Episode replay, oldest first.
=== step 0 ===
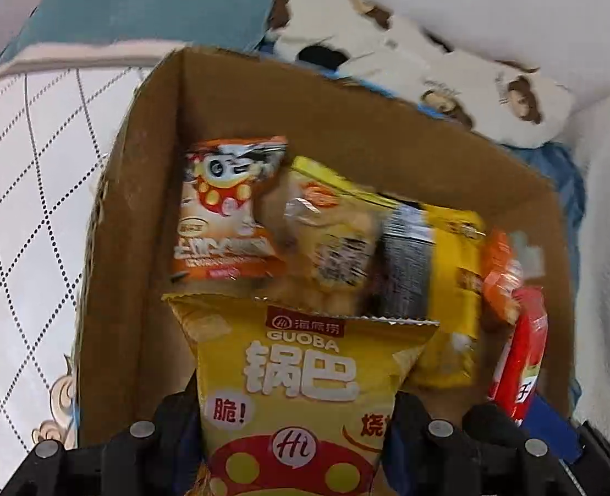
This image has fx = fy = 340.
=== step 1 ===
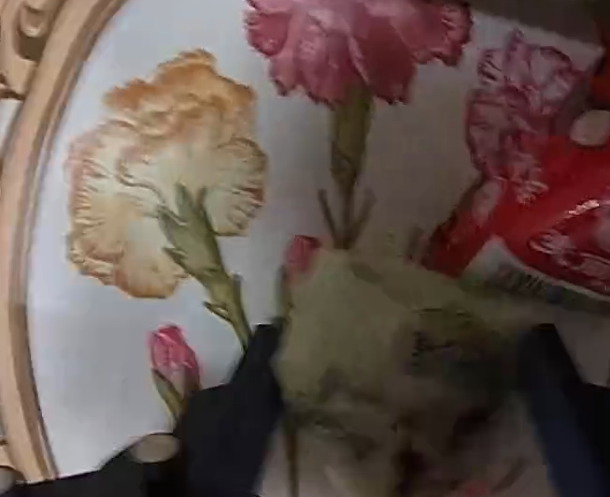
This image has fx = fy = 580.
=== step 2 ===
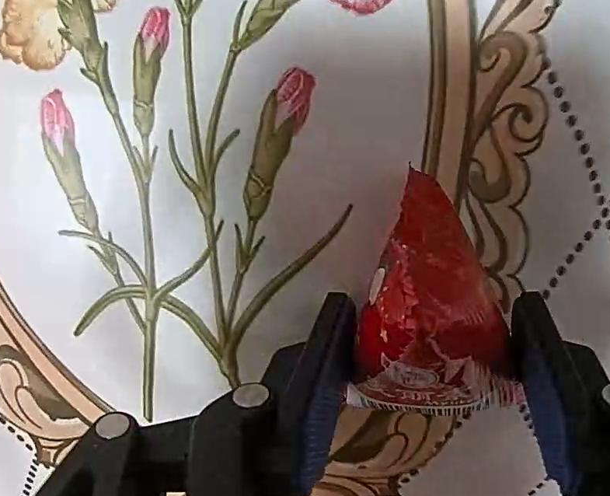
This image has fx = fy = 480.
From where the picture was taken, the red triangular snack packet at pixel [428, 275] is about 8.8 cm away.
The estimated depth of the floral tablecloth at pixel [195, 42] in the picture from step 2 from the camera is 10.5 cm.
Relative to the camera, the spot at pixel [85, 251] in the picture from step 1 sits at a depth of 11.8 cm.
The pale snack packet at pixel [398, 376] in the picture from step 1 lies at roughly 10.4 cm from the camera.
